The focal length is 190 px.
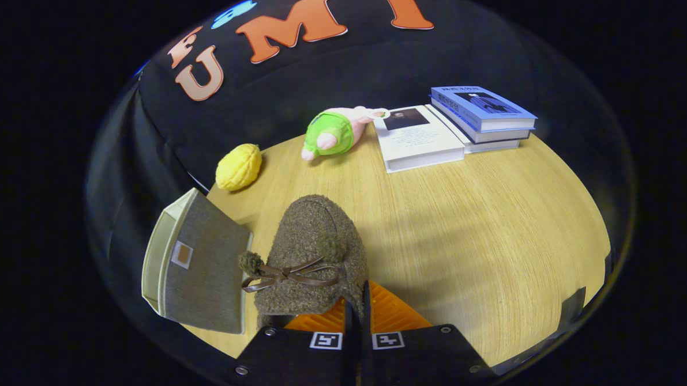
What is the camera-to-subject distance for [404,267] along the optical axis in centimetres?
22.4

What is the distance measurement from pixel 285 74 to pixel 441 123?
0.560 metres

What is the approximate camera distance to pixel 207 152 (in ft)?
2.663

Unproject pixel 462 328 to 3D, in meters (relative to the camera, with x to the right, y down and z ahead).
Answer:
(0.135, 0.181, 0.129)

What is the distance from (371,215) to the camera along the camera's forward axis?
30.8 cm

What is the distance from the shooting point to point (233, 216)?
459 mm

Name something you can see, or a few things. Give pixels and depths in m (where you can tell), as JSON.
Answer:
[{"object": "grey fabric storage box", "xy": [201, 267]}, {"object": "yellow lemon-shaped toy", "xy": [239, 166], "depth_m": 0.480}, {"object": "brown fuzzy shoe", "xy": [313, 255], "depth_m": 0.127}, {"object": "thin dark ribbon bow", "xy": [290, 274], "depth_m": 0.113}, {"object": "wooden table", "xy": [503, 231], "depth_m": 0.199}, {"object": "white book", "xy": [418, 139], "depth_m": 0.356}]

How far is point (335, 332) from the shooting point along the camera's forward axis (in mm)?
68

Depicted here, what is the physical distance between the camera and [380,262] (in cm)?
24.1

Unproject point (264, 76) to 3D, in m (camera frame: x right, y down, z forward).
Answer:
(-0.306, -0.504, 0.534)

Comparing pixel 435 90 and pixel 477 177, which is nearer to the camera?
pixel 477 177

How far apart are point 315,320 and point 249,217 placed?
1.341 ft

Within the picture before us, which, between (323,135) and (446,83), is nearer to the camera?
(323,135)

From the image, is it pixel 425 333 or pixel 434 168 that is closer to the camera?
pixel 425 333

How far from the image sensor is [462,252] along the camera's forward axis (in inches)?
8.18

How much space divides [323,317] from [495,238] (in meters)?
0.256

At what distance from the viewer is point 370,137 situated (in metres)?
0.478

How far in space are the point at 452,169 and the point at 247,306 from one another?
0.484 metres
